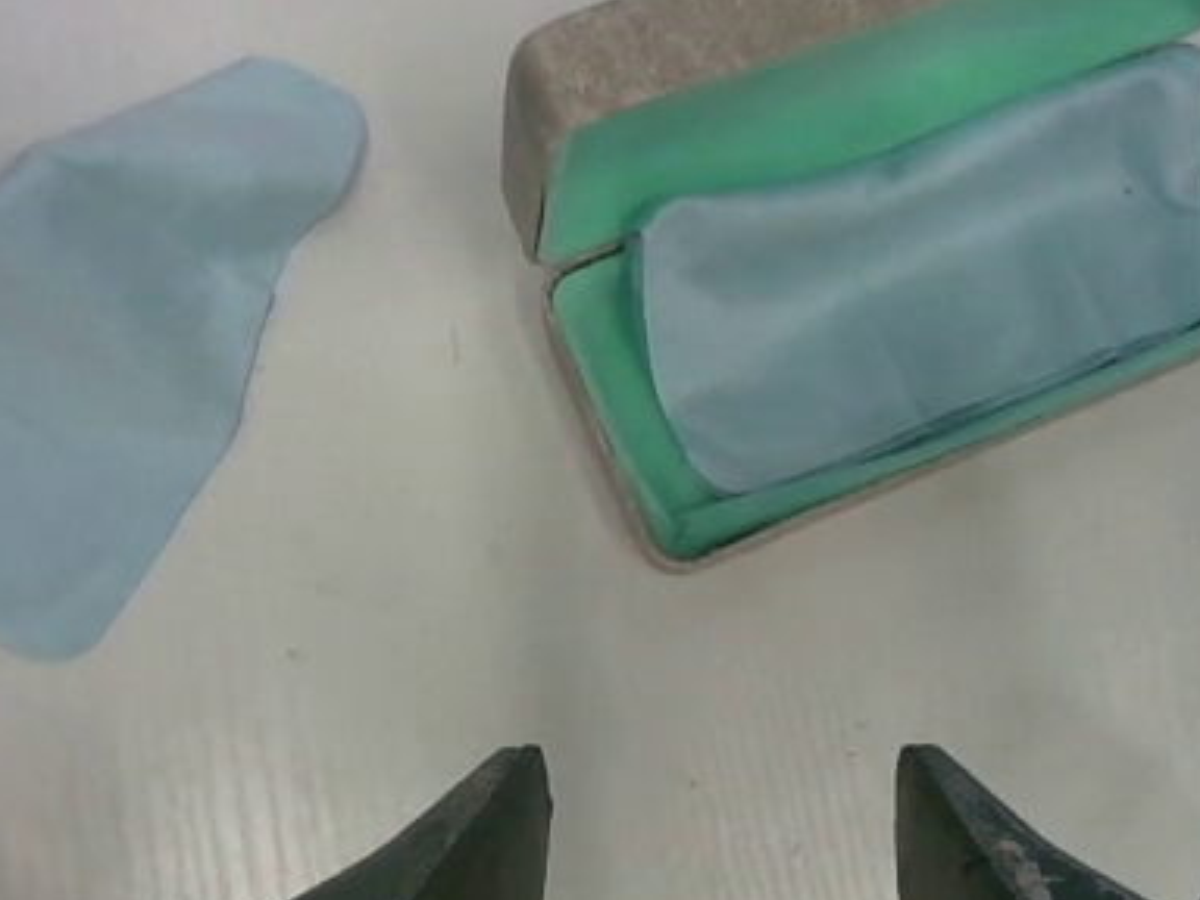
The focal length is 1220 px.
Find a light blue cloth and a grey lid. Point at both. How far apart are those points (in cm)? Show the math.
Light blue cloth: at (835, 314), depth ≈ 26.1 cm
Grey lid: at (720, 23), depth ≈ 17.9 cm
Difference across the image ≈ 3.3 cm
Depth difference = 26.1 - 17.9 = 8.2 cm
Straight-line distance = sqrt(difference across the image^2 + depth difference^2) = sqrt(3.3^2 + 8.2^2) = 8.8 cm
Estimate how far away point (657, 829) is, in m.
0.250
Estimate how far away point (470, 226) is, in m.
0.253
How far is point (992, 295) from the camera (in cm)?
26.9
